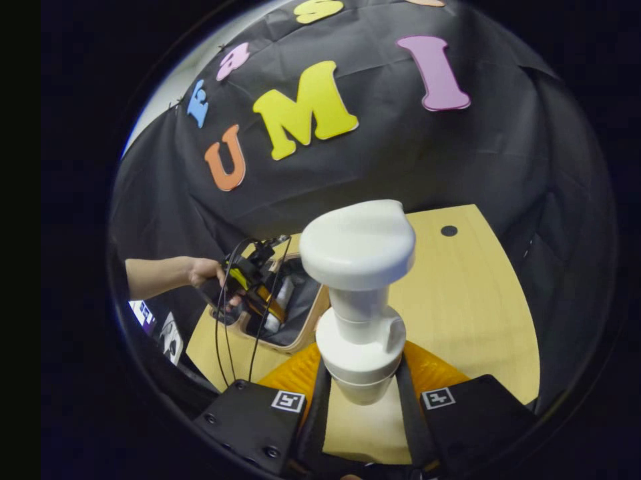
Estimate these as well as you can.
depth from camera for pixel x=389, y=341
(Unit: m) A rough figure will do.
I'd estimate 0.08 metres.
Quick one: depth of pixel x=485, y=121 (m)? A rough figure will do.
Somewhere near 0.46 metres.
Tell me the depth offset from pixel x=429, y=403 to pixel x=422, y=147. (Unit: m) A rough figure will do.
By about 0.55 metres.
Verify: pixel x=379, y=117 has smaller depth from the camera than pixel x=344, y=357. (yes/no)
no
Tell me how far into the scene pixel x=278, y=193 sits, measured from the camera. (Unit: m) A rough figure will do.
It's about 0.88 metres away.
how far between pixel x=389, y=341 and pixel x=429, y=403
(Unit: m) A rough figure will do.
Close to 0.04 metres.
